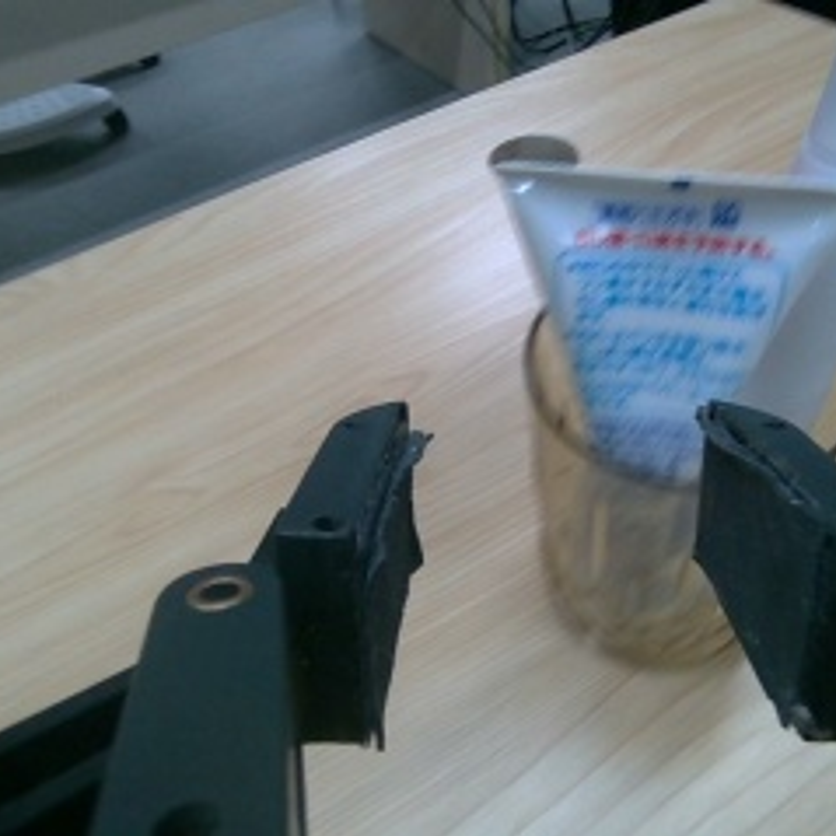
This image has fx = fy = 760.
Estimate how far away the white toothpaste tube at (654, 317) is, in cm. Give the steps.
Actual size ≈ 6.5 cm
Edge pixels: (632, 470), (675, 175)
Apparent size = √((675 - 632)² + (470 - 175)²) = 298 px
Depth = focal length · actual size / apparent size = 760 · 6.5 / 298 = 16.6 cm
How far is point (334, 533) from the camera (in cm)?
7.3
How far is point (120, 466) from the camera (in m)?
0.296
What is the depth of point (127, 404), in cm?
31.8
